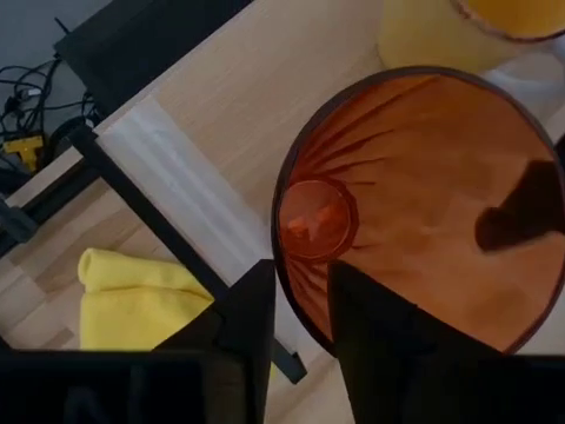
How is the white handle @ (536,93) positioned relative to the gripper's fingertips? Answer with x, y, z in centimeters, where the camera axes are x right, y down, z forward.
(14.5, -9.2, 11.4)
Give the mug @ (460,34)'s location relative to the fingertip point as (x, y, z) in centimeters; axes follow the camera with x right, y down, z forward.
(7.6, -10.3, 6.5)
